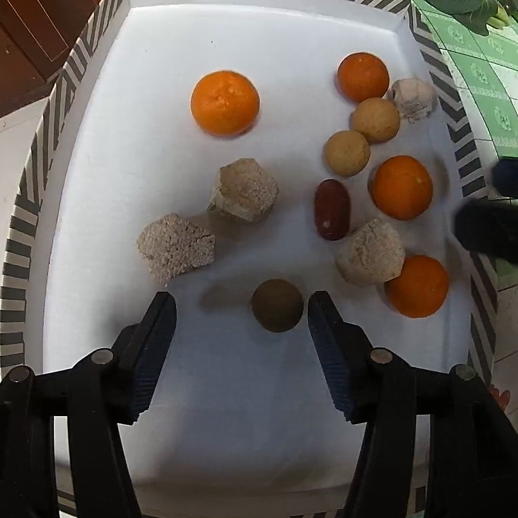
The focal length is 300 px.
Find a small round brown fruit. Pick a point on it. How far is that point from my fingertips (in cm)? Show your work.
Where the fingertips would meet: at (241, 298), depth: about 13.1 cm
Small round brown fruit: at (277, 305), depth: about 11.9 cm
Ahead = object depth - fingertip depth = 11.9 - 13.1 = -1.2 cm
Right of the fingertips: about 1.5 cm
Down from the fingertips: about 0.0 cm
Total distance = sqrt(ahead^2 + right^2 + down^2) = sqrt((-1.2)^2 + 1.5^2 + 0.0^2) = 1.9 cm
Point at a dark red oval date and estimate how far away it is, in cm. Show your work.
Pixel: (332, 210)
Edges: (332, 179), (332, 240)
Apparent size = 240 - 179 = 61 px
Actual size: about 2.8 cm
Distance = focal length * actual size / apparent size = 300 * 2.8 / 61 = 13.8 cm
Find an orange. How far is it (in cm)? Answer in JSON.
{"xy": [400, 187], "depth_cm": 12.3}
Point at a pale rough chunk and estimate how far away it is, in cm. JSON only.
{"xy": [370, 252], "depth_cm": 12.3}
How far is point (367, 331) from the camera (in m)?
0.130
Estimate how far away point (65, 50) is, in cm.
99.6
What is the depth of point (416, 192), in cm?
12.4
